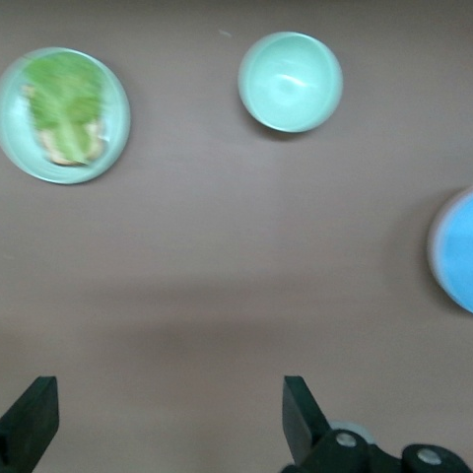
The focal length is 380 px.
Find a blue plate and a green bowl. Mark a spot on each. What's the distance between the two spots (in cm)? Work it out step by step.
Blue plate: pixel (16, 133), depth ≈ 59.1 cm
Green bowl: pixel (289, 76), depth ≈ 57.0 cm
Difference across the image ≈ 42.7 cm
Depth difference = 59.1 - 57.0 = 2.1 cm
Straight-line distance = √(difference across the image² + depth difference²) = √(42.7² + 2.1²) = 42.8 cm
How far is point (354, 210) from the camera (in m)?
0.598
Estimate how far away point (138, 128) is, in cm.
59.7
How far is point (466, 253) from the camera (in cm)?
58.5
